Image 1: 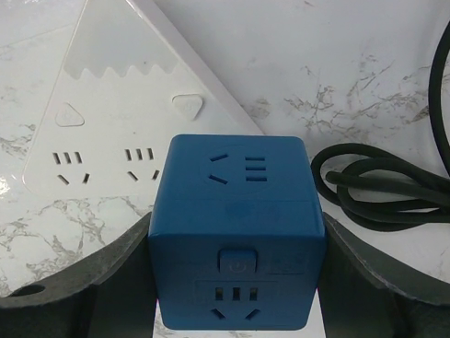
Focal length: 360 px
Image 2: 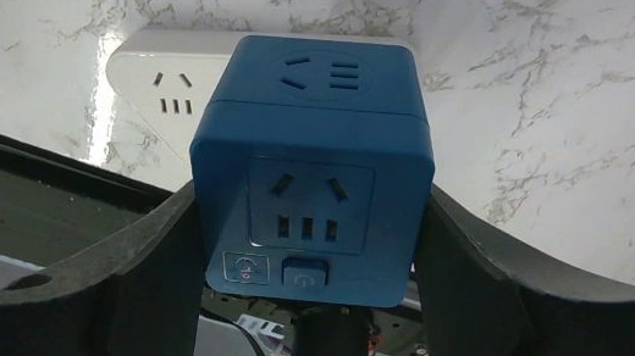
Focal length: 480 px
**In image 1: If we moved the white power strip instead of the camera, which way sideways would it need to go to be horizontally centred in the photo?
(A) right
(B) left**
(A)

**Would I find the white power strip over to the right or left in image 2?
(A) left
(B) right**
(A)

